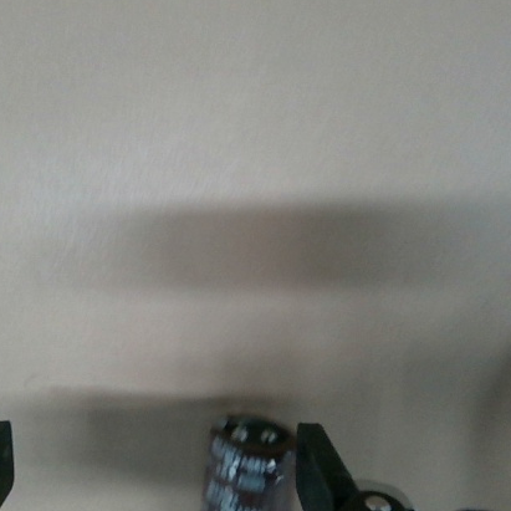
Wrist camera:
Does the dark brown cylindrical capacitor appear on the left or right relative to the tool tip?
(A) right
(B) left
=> A
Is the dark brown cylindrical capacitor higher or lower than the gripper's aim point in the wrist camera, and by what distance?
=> down by 0.3 cm
